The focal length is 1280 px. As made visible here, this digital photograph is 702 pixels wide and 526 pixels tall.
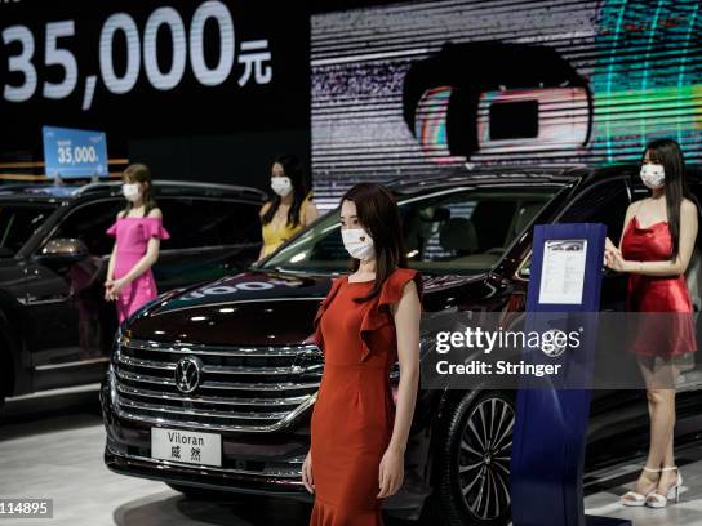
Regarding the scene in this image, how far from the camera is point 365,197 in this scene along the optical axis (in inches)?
145

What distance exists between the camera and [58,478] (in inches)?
272

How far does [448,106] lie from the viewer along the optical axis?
39.3 feet

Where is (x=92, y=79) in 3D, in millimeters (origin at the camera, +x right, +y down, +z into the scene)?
(-3067, -2180, 15114)

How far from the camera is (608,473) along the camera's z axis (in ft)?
22.3

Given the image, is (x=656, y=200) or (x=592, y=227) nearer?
(x=592, y=227)

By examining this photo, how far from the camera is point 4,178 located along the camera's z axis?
16.2 meters

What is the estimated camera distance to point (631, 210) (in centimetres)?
609

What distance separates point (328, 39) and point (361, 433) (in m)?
9.66

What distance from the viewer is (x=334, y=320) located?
369cm

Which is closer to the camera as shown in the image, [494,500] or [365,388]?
[365,388]

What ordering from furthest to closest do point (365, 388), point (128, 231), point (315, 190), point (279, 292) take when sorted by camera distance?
1. point (315, 190)
2. point (128, 231)
3. point (279, 292)
4. point (365, 388)

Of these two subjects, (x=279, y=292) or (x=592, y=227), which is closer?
(x=592, y=227)

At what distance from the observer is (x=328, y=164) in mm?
12984

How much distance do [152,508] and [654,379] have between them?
2.49 metres

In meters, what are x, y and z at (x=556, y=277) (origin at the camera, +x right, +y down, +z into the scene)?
(0.76, 0.05, 4.71)

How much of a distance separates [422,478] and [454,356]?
54 centimetres

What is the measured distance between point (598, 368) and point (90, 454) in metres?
3.20

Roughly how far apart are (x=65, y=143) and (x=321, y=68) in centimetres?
287

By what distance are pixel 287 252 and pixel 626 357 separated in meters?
1.85

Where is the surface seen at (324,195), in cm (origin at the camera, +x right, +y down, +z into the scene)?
(-27, -69, 1308)

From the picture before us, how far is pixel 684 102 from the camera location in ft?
34.4

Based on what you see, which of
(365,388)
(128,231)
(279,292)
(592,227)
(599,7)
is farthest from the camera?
(599,7)
